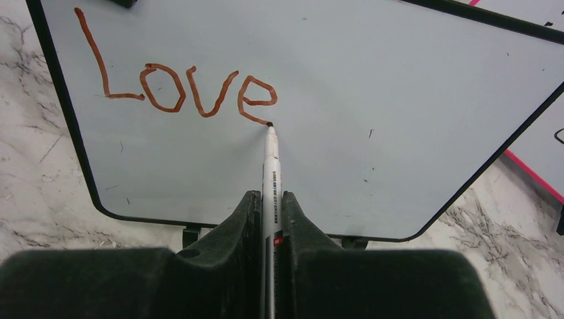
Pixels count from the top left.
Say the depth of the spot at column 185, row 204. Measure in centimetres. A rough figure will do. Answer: About 24 centimetres
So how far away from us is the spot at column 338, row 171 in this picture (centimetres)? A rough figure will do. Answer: About 22 centimetres
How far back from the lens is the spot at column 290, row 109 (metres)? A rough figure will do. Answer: About 0.18 metres
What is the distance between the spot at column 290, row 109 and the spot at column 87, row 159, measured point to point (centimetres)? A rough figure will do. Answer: About 14 centimetres
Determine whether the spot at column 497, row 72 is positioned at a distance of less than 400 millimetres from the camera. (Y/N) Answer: Y
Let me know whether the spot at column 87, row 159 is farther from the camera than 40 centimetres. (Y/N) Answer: N
